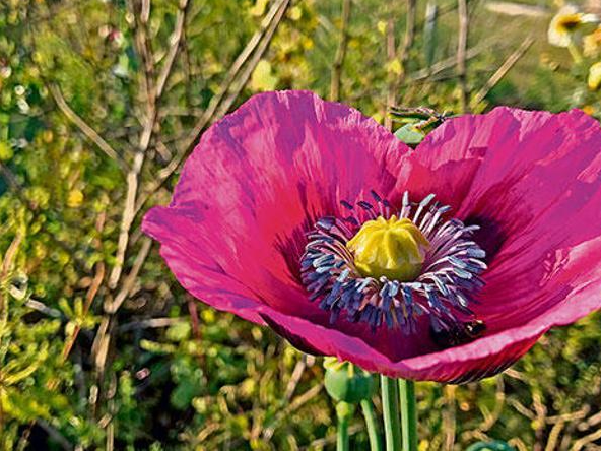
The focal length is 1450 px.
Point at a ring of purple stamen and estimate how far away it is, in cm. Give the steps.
Pixel: (392, 295)
Opposite edges: (303, 256), (483, 284)
Apparent size = sqrt((483 - 303)**2 + (284 - 256)**2) = 182 px
Actual size ~ 3.6 cm
Distance = focal length * actual size / apparent size = 1450 * 3.6 / 182 = 28.7 cm
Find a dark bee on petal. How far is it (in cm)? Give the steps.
Pixel: (456, 333)
Opposite edges: (430, 337), (485, 328)
Apparent size = sqrt((485 - 430)**2 + (337 - 328)**2) = 56 px
Actual size ~ 1.1 cm
Distance = focal length * actual size / apparent size = 1450 * 1.1 / 56 = 28.5 cm
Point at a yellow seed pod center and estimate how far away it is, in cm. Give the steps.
Pixel: (389, 249)
Opposite edges: (346, 244), (425, 253)
Apparent size = sqrt((425 - 346)**2 + (253 - 244)**2) = 80 px
Actual size ~ 1.5 cm
Distance = focal length * actual size / apparent size = 1450 * 1.5 / 80 = 27.2 cm
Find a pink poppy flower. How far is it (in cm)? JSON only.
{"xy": [398, 234], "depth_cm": 27.0}
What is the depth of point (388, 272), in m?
0.275
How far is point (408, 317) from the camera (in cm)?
28.0
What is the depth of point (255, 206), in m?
0.274
